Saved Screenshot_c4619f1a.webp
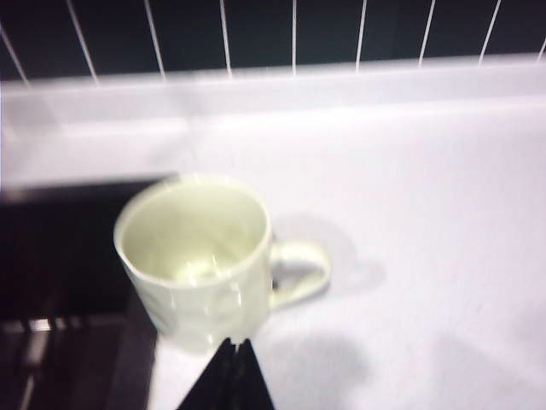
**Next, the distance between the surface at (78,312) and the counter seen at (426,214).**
12.0 in

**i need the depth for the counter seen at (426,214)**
14.1 in

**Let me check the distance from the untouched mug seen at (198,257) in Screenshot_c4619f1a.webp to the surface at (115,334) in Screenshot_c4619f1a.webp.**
3.1 in

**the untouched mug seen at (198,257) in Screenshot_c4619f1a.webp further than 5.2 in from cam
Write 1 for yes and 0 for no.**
1

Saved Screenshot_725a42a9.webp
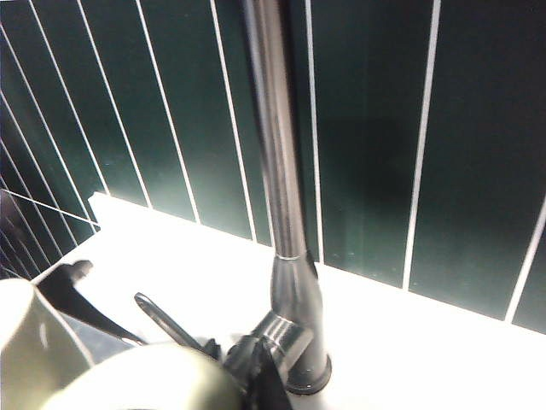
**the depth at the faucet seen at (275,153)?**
8.3 in

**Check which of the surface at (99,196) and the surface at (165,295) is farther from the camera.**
the surface at (99,196)

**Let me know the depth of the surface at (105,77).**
15.7 in

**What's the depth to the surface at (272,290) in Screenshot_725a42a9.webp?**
11.0 in

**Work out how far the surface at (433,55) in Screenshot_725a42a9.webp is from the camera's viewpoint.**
8.9 in

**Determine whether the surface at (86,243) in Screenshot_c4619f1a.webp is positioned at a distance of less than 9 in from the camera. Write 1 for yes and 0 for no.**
0

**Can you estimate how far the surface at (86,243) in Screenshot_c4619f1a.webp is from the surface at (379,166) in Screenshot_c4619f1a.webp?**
12.5 in

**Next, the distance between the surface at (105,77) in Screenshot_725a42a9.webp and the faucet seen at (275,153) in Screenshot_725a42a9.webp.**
10.9 in

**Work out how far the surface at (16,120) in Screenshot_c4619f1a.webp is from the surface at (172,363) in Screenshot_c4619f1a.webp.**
15.1 in

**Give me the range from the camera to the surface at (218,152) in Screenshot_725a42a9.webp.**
14.6 in

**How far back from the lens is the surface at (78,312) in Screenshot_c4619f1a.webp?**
11.8 in

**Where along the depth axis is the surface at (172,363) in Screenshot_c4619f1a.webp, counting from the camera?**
10.1 in

